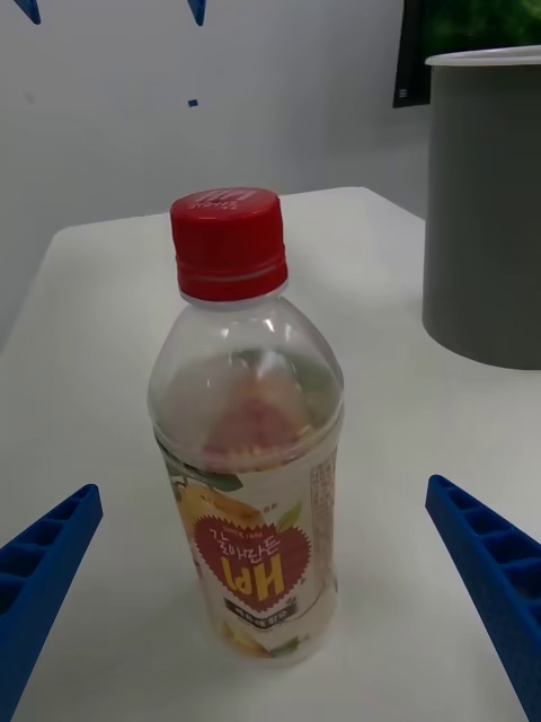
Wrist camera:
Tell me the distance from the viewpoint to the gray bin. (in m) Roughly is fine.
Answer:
0.37 m
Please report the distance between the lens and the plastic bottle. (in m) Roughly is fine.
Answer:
0.13 m
